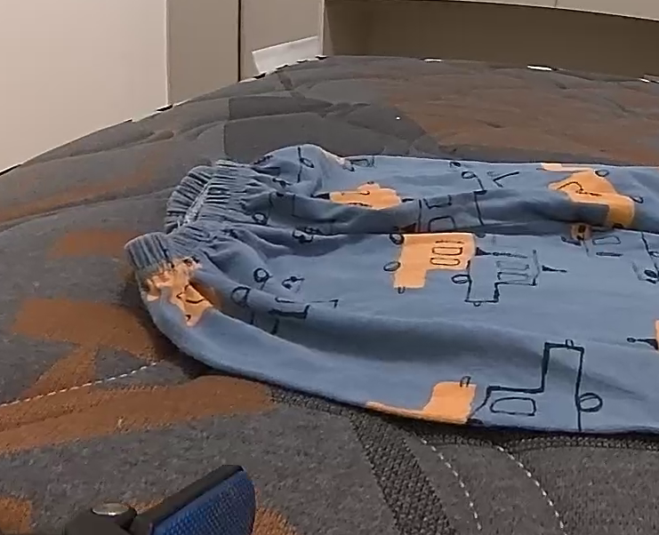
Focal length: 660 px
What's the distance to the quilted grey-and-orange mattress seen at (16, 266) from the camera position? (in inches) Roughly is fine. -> Approximately 14 in
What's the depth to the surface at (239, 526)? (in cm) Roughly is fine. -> Approximately 14 cm
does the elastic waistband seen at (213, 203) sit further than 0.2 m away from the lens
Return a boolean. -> True
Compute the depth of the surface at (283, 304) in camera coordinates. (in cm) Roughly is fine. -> Approximately 28 cm
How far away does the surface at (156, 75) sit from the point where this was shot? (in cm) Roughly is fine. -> Approximately 210 cm
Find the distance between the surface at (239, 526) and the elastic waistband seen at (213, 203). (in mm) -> Approximately 267 mm
